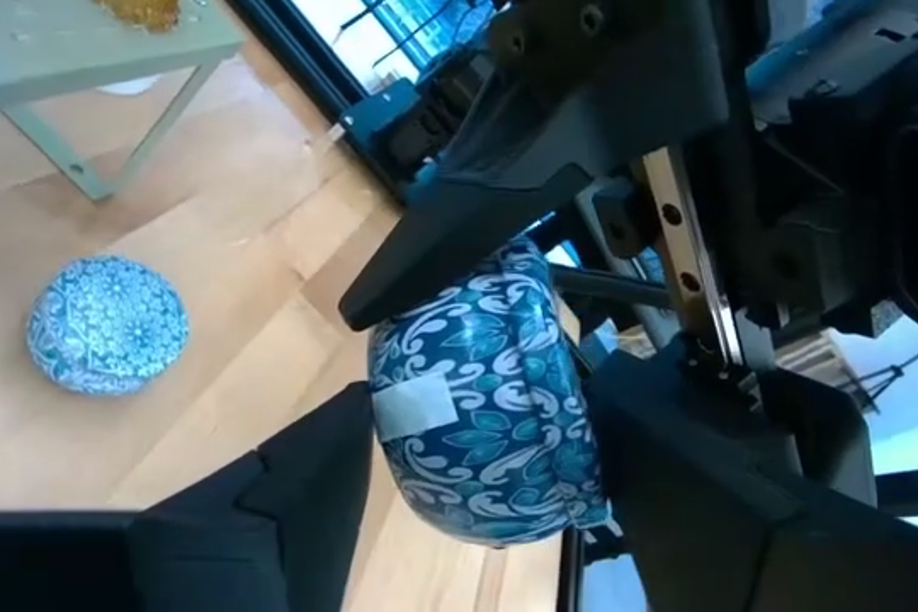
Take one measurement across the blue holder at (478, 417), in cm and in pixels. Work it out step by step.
True size ≈ 4.9 cm
Edges: (446, 289), (516, 543)
Size in pixels = √((516 − 446)² + (543 − 289)²) = 263 px
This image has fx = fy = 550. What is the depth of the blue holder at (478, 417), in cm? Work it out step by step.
Distance = focal length × true size ÷ size in pixels = 550 × 4.9 ÷ 263 = 10.2 cm
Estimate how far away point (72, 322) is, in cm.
23.1
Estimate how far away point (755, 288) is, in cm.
13.9
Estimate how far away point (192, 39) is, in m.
0.223
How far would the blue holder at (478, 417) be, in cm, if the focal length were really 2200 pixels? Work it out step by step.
Distance = focal length × true size ÷ size in pixels = 2200 × 4.9 ÷ 263 = 41.0 cm
